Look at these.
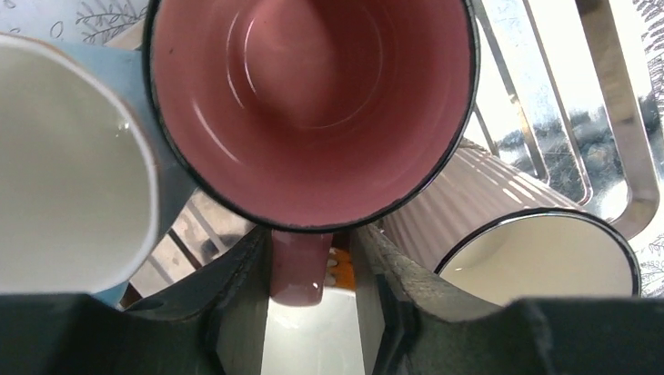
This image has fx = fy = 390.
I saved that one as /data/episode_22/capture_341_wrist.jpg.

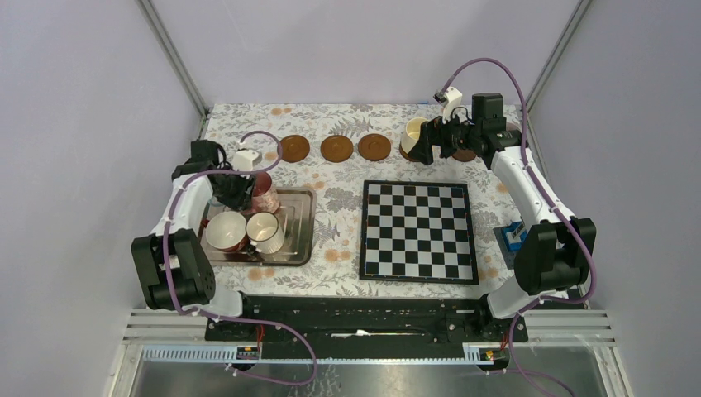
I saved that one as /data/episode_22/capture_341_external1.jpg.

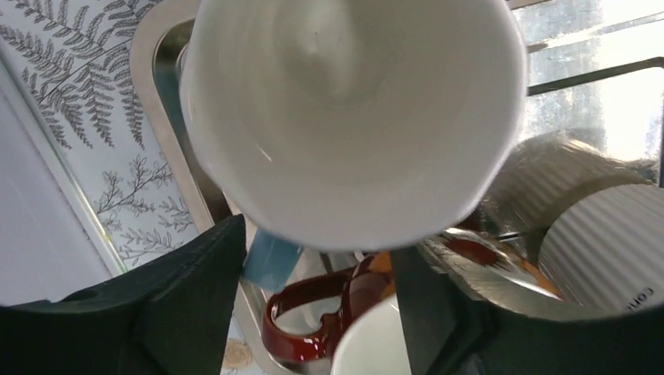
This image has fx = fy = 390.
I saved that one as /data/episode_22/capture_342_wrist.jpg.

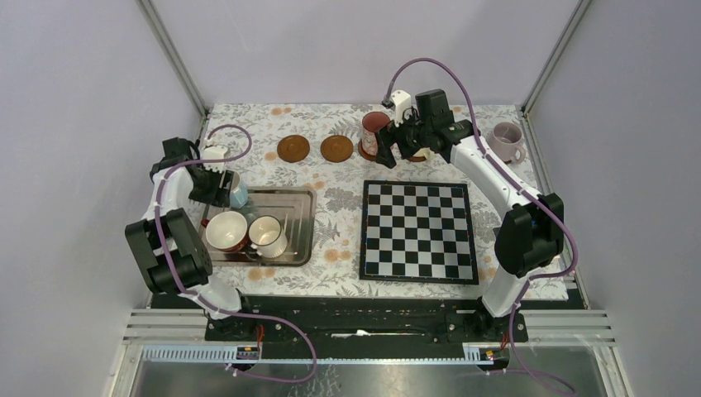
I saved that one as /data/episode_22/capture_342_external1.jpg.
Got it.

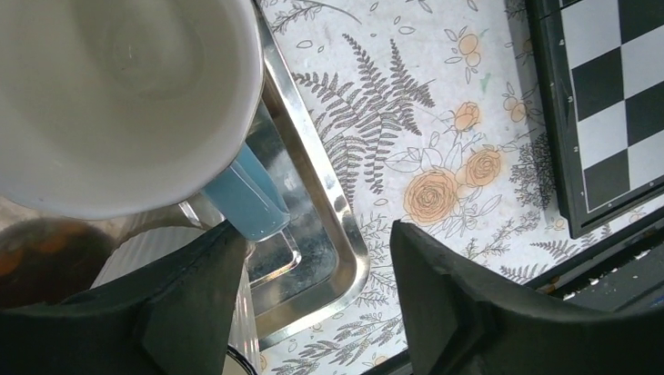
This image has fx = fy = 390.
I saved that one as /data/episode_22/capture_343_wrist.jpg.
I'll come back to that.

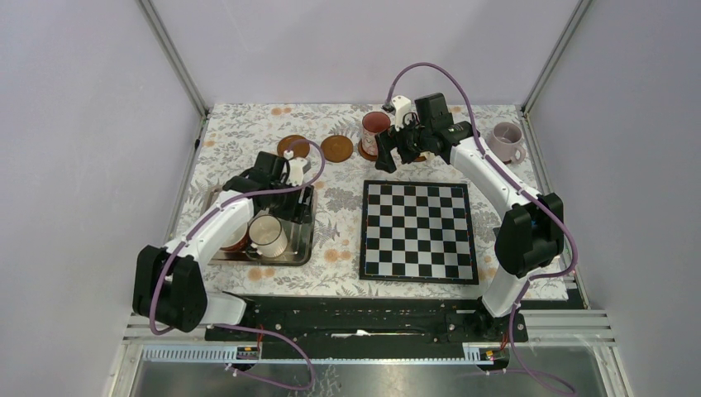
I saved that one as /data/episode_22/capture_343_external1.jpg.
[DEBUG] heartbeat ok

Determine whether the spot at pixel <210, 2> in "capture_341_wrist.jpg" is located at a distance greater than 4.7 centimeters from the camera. yes
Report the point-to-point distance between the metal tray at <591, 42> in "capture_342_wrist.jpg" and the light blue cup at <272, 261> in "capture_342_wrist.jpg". 18.5 centimeters
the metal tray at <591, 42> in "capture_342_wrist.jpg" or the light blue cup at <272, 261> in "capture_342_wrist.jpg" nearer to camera the light blue cup
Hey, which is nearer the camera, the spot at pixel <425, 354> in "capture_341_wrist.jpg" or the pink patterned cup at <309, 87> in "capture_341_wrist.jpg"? the spot at pixel <425, 354> in "capture_341_wrist.jpg"
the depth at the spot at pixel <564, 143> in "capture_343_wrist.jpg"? 25.2 centimeters
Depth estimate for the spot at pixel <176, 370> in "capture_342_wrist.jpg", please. 7.5 centimeters
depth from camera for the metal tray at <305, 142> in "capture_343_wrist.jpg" 22.5 centimeters
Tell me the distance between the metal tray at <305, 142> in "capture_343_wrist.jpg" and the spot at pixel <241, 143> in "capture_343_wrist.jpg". 11.8 centimeters
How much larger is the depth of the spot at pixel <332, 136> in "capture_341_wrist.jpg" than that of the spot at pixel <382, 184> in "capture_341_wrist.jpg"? 2.8 centimeters
